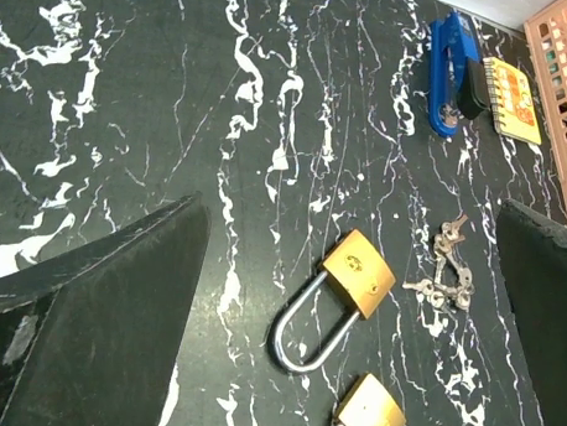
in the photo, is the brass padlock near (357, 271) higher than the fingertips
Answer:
No.
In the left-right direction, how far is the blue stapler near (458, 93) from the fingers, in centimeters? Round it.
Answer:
It comes to 11cm to the right.
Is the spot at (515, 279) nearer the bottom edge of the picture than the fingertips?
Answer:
Yes.
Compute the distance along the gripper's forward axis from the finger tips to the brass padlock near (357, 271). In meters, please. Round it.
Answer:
0.09m.
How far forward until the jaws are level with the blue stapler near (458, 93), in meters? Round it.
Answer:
0.28m or so.
